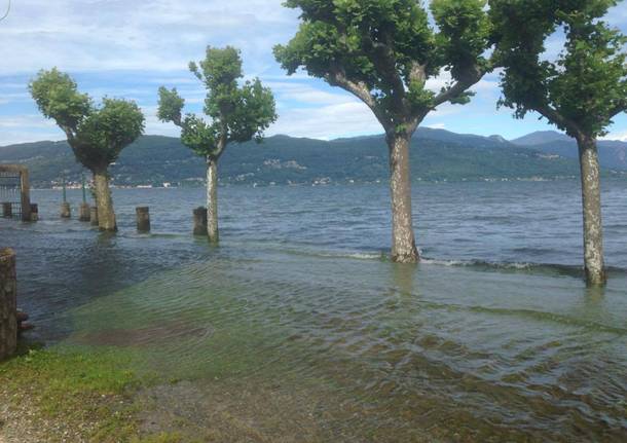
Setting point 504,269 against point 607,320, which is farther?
point 504,269

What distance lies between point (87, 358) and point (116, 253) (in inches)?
607

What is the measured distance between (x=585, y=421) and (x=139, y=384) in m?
5.96

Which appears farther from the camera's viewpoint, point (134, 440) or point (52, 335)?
point (52, 335)

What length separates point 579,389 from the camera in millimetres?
7438

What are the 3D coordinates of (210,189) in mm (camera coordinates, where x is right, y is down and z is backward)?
(-5467, -1686, -27422)

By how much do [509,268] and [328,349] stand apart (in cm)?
1296

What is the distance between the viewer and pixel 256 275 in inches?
687

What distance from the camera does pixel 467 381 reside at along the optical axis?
304 inches

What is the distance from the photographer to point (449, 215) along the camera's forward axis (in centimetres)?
5238

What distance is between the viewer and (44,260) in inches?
811

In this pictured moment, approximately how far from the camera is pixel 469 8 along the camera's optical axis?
1603cm

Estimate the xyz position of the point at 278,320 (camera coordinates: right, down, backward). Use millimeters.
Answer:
(-785, 2184, -11469)

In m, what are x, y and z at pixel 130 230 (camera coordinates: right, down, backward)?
(-12.79, 0.64, -36.12)

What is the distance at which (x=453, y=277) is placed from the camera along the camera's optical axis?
1752cm

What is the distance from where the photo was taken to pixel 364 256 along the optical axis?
906 inches

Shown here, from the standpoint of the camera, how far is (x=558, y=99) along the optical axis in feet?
48.5

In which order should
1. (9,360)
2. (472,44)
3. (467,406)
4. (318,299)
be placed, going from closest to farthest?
(467,406)
(9,360)
(318,299)
(472,44)

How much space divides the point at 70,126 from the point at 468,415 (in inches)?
1226

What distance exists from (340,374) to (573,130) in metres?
11.3

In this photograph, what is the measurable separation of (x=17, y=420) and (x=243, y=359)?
3.48 metres

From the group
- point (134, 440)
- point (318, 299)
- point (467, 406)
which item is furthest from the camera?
point (318, 299)

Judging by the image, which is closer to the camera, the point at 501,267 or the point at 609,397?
the point at 609,397
